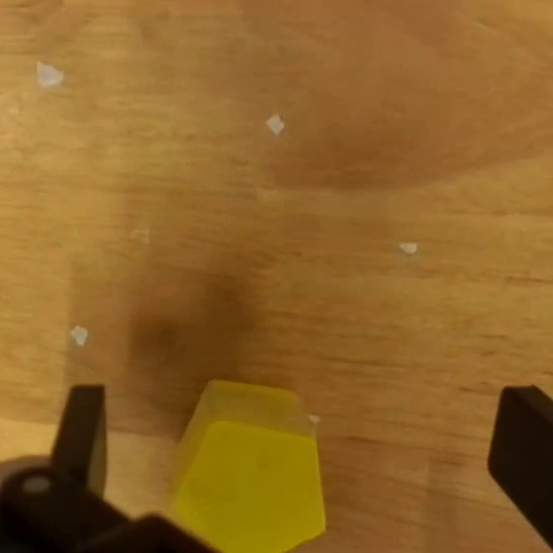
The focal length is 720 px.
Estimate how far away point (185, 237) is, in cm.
20.5
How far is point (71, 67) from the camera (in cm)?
19.6
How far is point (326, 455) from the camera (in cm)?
21.9
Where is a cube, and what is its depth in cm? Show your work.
Pixel: (251, 489)
Edges: (179, 467), (322, 485)
Size in pixels = √((322 - 179)² + (485 - 467)²) = 144 px
Real size ≈ 3.6 cm
Depth = focal length · real size / size in pixels = 720 · 3.6 / 144 = 18.0 cm
